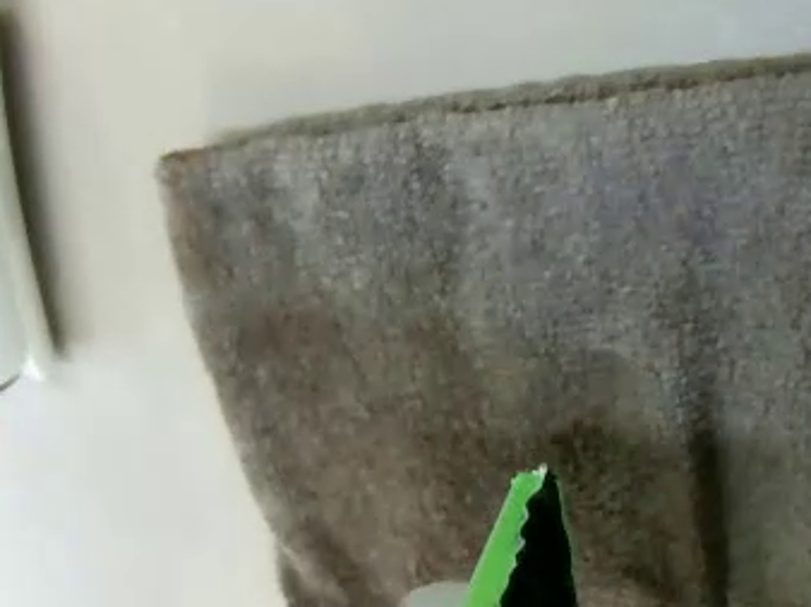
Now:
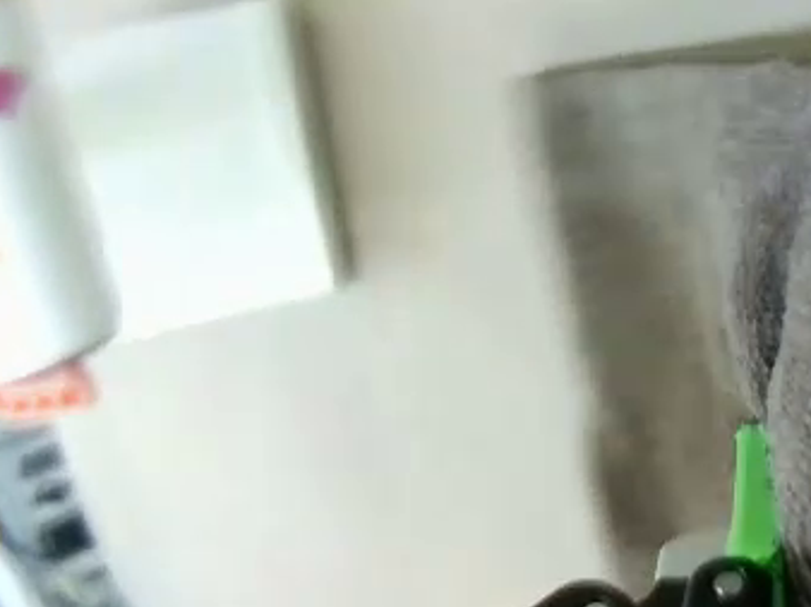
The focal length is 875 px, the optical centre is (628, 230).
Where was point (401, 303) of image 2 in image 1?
[118, 395]
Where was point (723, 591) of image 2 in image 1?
on the gripper
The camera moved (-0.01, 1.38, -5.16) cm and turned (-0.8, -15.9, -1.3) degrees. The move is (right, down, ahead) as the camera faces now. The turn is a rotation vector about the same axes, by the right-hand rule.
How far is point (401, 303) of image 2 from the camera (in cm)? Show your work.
Same point in image 1: (118, 395)
Lens distortion: too large to triangulate
Depth by eye ≈ 28.5 cm
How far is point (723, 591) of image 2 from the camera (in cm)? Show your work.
Same point in image 1: it moves with the camera, so can't triangulate
Depth by eye ≈ 10.0 cm
